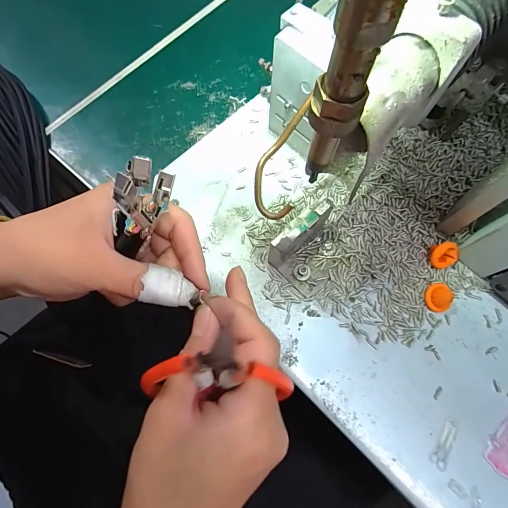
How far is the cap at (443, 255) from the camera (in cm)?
24.1
